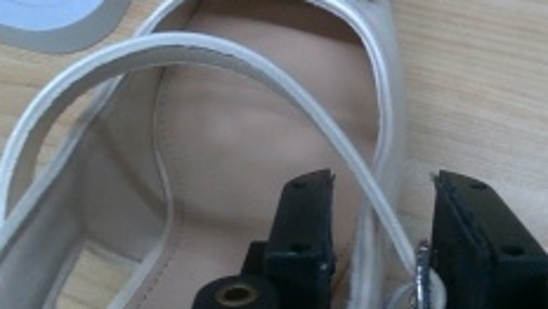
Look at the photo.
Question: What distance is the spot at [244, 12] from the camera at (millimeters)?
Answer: 163

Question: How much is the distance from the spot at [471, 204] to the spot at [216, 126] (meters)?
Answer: 0.093

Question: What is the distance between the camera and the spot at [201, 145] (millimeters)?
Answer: 162

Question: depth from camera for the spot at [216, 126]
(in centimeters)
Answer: 16.2

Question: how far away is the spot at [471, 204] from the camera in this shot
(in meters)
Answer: 0.087

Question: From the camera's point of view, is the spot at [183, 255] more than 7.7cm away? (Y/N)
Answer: Y

